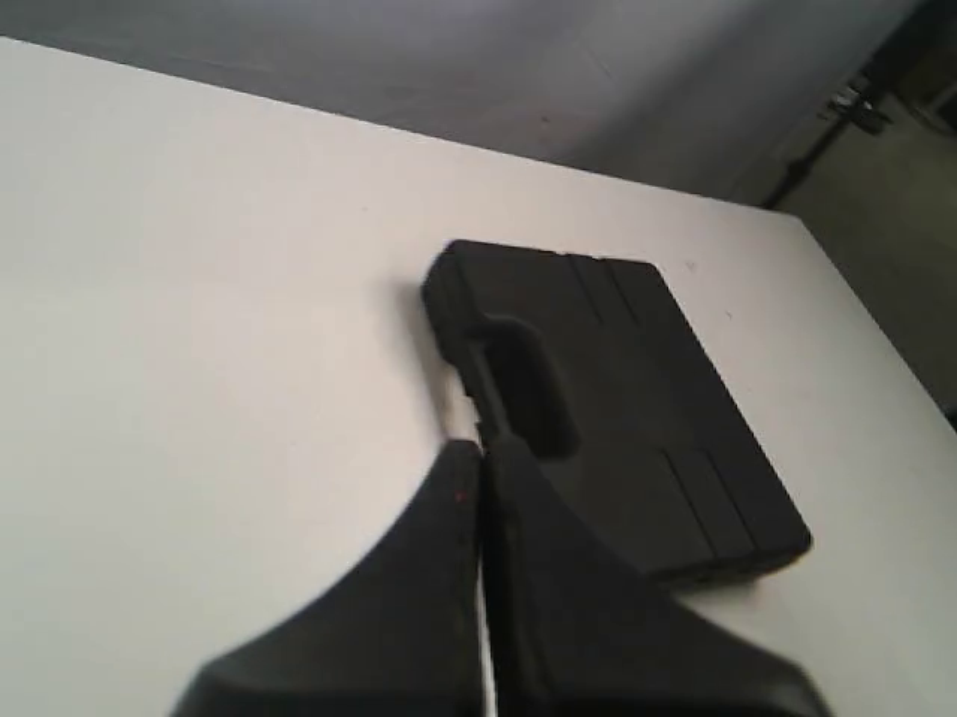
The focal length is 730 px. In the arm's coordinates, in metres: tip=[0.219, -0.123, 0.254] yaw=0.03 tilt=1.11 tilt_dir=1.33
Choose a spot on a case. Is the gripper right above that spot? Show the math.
Case: at (628, 405)
Going straight down, the gripper lands: below the image
Offset right in the image ≈ 0.242 m
Offset up in the image ≈ 0.228 m
Image right, in the arm's axes = (cos(yaw), sin(yaw)) = (cos(0.03), sin(0.03)) = (1.000, 0.030)
Image up, in the arm's axes = (-sin(yaw), cos(yaw)) = (-0.030, 1.000)
Move = offset right × image right + offset up × image up = 0.242 × (1.000, 0.030) + 0.228 × (-0.030, 1.000) = (0.235, 0.235) m
Goal = tip + move = (0.219, -0.123) + (0.235, 0.235) = (0.454, 0.112) m
Distance to move = √(0.235² + 0.235²) = 0.332 m
Lined up (within 0.02 m)? 0.332 ≥ 0.02, so no
